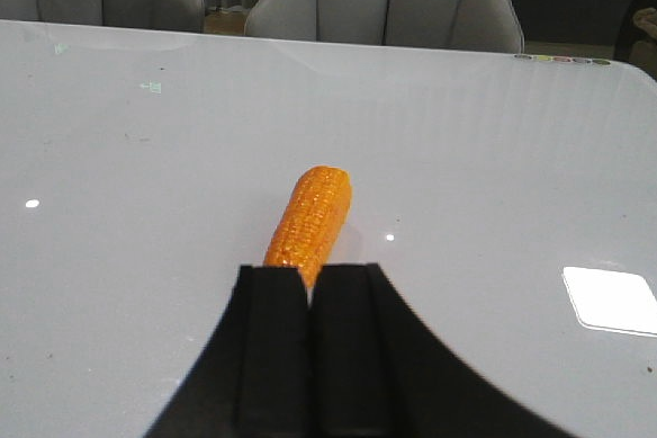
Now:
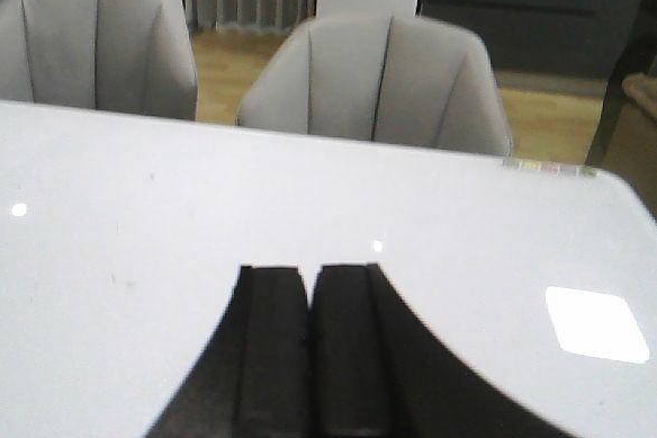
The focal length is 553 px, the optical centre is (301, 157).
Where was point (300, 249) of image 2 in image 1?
[313, 112]
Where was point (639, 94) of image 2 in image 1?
[650, 25]
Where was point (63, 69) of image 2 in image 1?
[70, 1]
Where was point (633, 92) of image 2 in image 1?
[645, 24]
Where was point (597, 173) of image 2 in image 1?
[611, 62]
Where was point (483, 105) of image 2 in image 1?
[493, 5]
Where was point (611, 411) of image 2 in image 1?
[636, 219]
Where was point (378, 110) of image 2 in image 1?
[387, 23]
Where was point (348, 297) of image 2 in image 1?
on the gripper
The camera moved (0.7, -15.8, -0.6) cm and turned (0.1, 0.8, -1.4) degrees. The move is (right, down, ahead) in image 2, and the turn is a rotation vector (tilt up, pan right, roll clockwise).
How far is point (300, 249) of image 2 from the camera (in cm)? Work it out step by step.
In image 1: (313, 112)
Lens distortion: small
With the camera's turn undone = (313, 112) rotated by (-0.1, -0.8, 1.4) degrees = (306, 113)
Parallax in y = 113 − 249 = -136 px
Pixels from centre = 113 − 157 = -44 px
Depth = (focal length × move down − pixels from centre × move ahead) / parallax = (553 × (-15.8) − (-44) × (-0.6)) / (-136) = (-8737.4 − 26.4) / (-136) = -8763.8 / (-136) = 64.4 cm
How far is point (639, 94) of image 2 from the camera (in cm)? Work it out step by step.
In image 1: (650, 25)
Lens distortion: small
With the camera's turn undone = (650, 25) rotated by (-0.1, -0.8, 1.4) degrees = (642, 36)
Parallax in y = 36 − 94 = -58 px
Pixels from centre = 36 − 157 = -121 px
Depth = (focal length × move down − pixels from centre × move ahead) / parallax = (553 × (-15.8) − (-121) × (-0.6)) / (-58) = (-8737.4 − 72.6) / (-58) = -8810 / (-58) = 151.9 cm
